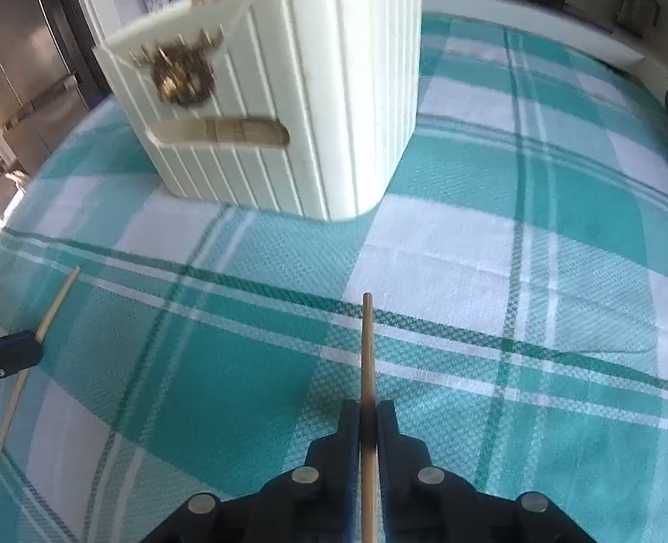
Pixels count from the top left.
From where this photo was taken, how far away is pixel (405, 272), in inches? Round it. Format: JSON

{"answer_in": 6}

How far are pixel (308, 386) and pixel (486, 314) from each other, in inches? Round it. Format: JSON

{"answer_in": 3}

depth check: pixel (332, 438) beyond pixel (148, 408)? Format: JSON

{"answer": false}

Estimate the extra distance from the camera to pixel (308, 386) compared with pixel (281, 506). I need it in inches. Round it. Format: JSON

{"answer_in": 3}

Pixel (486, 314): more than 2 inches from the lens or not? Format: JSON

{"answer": true}

